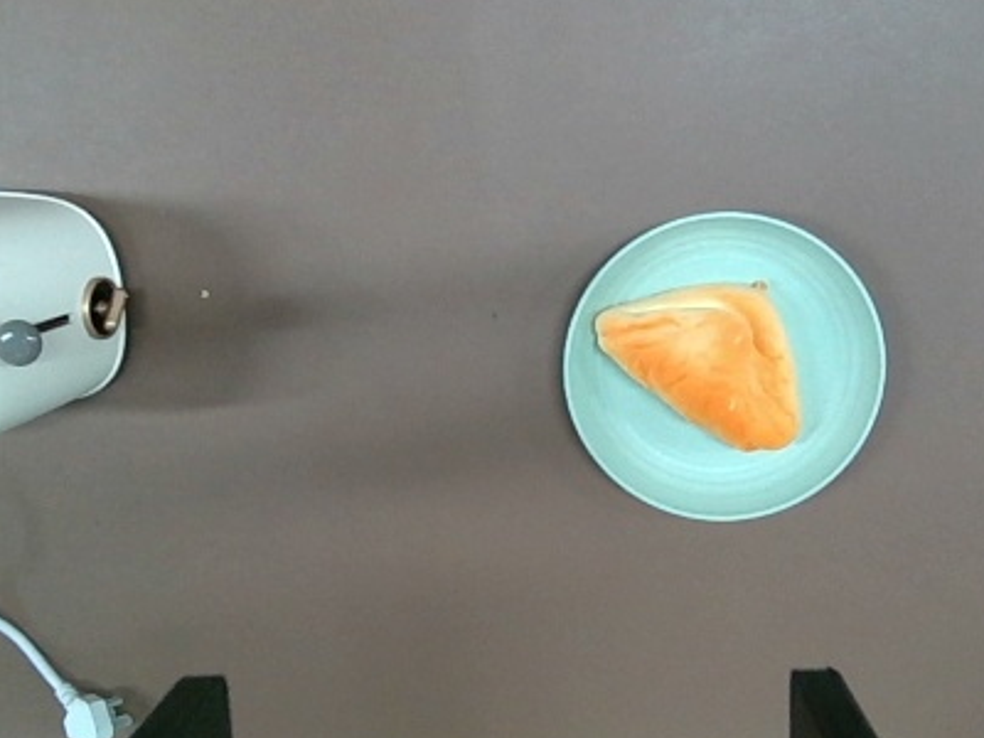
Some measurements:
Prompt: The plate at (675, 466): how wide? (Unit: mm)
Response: Close to 200 millimetres.

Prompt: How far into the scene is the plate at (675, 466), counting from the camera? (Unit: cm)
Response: I'd estimate 62.0 centimetres.

